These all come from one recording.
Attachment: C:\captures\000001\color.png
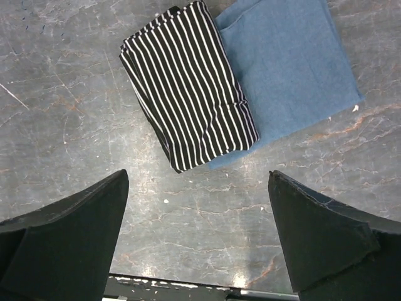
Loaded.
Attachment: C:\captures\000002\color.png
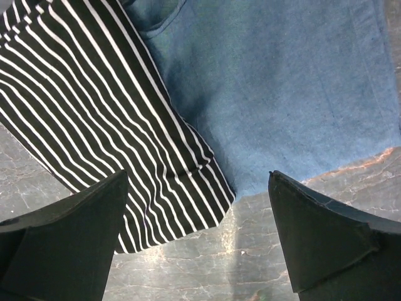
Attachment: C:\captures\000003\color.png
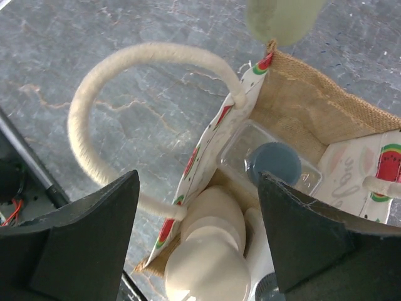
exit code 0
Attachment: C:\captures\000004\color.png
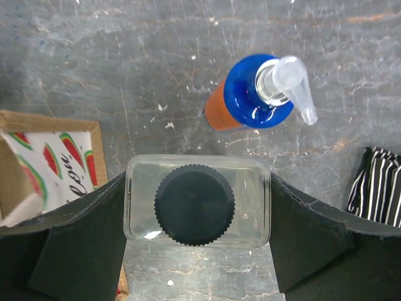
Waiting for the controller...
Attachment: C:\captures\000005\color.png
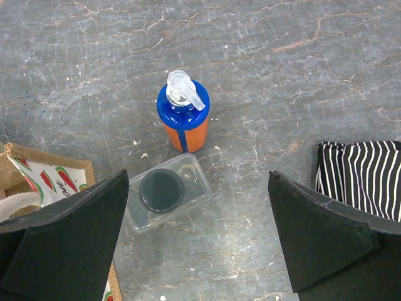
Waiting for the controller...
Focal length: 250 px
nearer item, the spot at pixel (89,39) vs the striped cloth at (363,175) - the striped cloth at (363,175)
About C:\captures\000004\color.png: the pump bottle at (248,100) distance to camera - 17 cm
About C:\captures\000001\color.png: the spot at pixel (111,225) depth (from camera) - 12 cm
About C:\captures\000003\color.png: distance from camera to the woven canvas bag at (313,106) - 25 cm
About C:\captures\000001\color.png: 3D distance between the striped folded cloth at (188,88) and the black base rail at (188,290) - 35 cm
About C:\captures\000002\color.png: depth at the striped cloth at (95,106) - 18 cm
